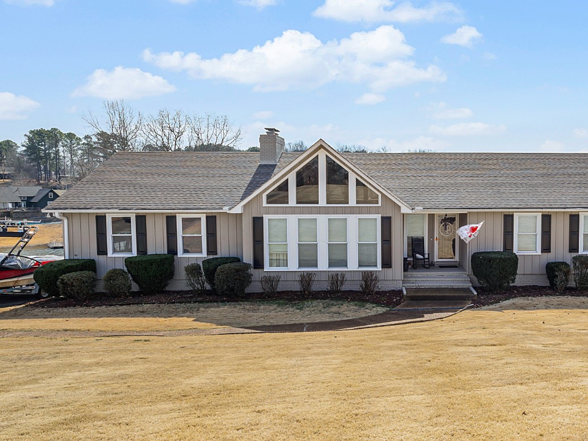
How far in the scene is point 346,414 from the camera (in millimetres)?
6367

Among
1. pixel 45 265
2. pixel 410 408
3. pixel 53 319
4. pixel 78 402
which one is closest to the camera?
pixel 410 408

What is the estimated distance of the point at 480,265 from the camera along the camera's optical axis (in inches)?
686

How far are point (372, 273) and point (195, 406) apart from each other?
11146mm

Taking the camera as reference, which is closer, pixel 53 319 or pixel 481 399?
pixel 481 399

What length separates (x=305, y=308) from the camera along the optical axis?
53.2ft

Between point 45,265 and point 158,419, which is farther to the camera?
point 45,265

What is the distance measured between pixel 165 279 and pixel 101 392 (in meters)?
11.3

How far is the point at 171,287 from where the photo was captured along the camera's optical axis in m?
19.9

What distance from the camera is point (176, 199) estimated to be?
798 inches

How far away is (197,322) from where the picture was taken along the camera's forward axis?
49.7 feet

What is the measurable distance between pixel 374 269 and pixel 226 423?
12.0m

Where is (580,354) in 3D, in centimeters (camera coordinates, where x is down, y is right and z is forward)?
(237, 500, 860)

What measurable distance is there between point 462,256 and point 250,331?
927cm

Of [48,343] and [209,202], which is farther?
[209,202]

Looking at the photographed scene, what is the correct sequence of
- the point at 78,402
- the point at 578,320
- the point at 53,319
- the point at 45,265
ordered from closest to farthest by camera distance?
the point at 78,402, the point at 578,320, the point at 53,319, the point at 45,265

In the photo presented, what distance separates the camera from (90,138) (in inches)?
2598

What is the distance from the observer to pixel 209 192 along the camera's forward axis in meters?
20.7

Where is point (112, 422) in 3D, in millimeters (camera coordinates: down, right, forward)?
(2359, -2038, 6819)

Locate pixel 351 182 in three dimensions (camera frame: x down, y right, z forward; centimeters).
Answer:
(-126, 198, 1768)

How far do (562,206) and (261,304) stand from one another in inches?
429

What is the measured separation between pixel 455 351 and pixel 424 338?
5.44 ft

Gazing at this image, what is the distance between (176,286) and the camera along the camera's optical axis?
19.9 metres
